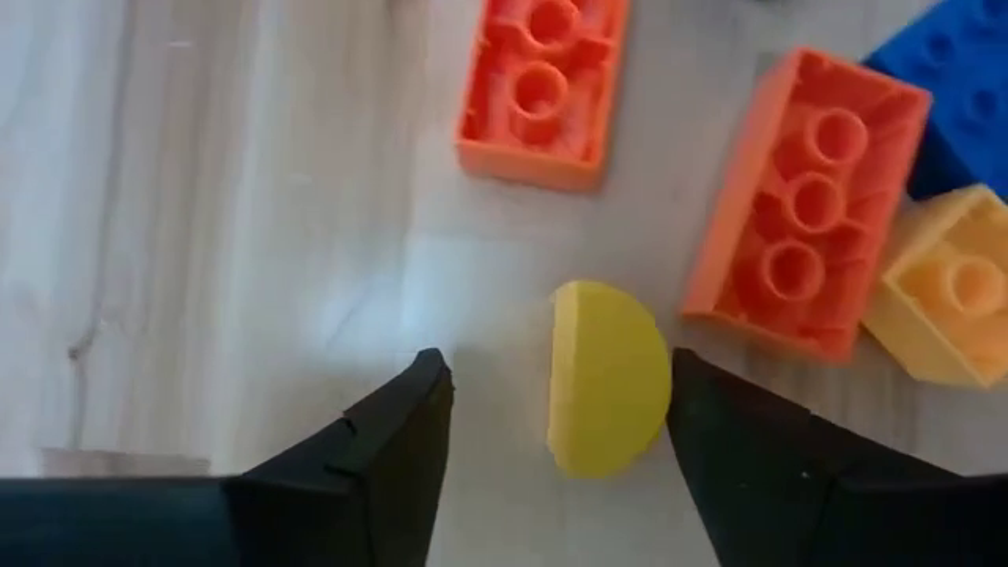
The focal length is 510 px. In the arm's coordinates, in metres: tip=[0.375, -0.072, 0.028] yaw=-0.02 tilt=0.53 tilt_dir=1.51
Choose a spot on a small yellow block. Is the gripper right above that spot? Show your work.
Small yellow block: at (936, 315)
Going straight down, the gripper lands at: (555, 376)
Offset right in the picture ~ 0.084 m
Offset up in the picture ~ 0.012 m
Picture right, in the arm's axes = (cos(yaw), sin(yaw)) = (cos(-0.02), sin(-0.02)) = (1.000, -0.020)
Picture up, in the arm's axes = (-sin(yaw), cos(yaw)) = (0.020, 1.000)
Move = offset right * picture right + offset up * picture up = 0.084 * (1.000, -0.020) + 0.012 * (0.020, 1.000) = (0.084, 0.010) m
Target = tip + move = (0.375, -0.072) + (0.084, 0.010) = (0.459, -0.062) m
Distance to move = sqrt(0.084**2 + 0.010**2) = 0.085 m
Lined up (within 0.02 m)? 0.085 >= 0.02, so no
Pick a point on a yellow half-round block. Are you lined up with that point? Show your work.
Yellow half-round block: at (610, 383)
Going straight down, the gripper lands at: (555, 376)
Offset right in the picture ~ 0.009 m
Offset up in the picture ~ -0.002 m
Picture right, in the arm's axes = (cos(yaw), sin(yaw)) = (cos(-0.02), sin(-0.02)) = (1.000, -0.020)
Picture up, in the arm's axes = (-sin(yaw), cos(yaw)) = (0.020, 1.000)
Move = offset right * picture right + offset up * picture up = 0.009 * (1.000, -0.020) + (-0.002) * (0.020, 1.000) = (0.009, -0.002) m
Target = tip + move = (0.375, -0.072) + (0.009, -0.002) = (0.384, -0.074) m
Distance to move = sqrt(0.009**2 + (-0.002)**2) = 0.009 m
Lined up (within 0.02 m)? 0.009 < 0.02, so yes
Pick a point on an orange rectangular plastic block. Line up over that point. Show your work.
Orange rectangular plastic block: at (816, 174)
Going straight down, the gripper lands at: (555, 376)
Offset right in the picture ~ 0.058 m
Offset up in the picture ~ 0.042 m
Picture right, in the arm's axes = (cos(yaw), sin(yaw)) = (cos(-0.02), sin(-0.02)) = (1.000, -0.020)
Picture up, in the arm's axes = (-sin(yaw), cos(yaw)) = (0.020, 1.000)
Move = offset right * picture right + offset up * picture up = 0.058 * (1.000, -0.020) + 0.042 * (0.020, 1.000) = (0.059, 0.041) m
Target = tip + move = (0.375, -0.072) + (0.059, 0.041) = (0.434, -0.031) m
Distance to move = sqrt(0.059**2 + 0.041**2) = 0.072 m
Lined up before moving (within 0.02 m)? 0.072 >= 0.02, so no
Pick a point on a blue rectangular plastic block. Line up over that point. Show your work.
Blue rectangular plastic block: at (947, 54)
Going straight down, the gripper lands at: (555, 376)
Offset right in the picture ~ 0.092 m
Offset up in the picture ~ 0.071 m
Picture right, in the arm's axes = (cos(yaw), sin(yaw)) = (cos(-0.02), sin(-0.02)) = (1.000, -0.020)
Picture up, in the arm's axes = (-sin(yaw), cos(yaw)) = (0.020, 1.000)
Move = offset right * picture right + offset up * picture up = 0.092 * (1.000, -0.020) + 0.071 * (0.020, 1.000) = (0.093, 0.069) m
Target = tip + move = (0.375, -0.072) + (0.093, 0.069) = (0.468, -0.003) m
Distance to move = sqrt(0.093**2 + 0.069**2) = 0.116 m
Lined up before moving (within 0.02 m)? 0.116 >= 0.02, so no
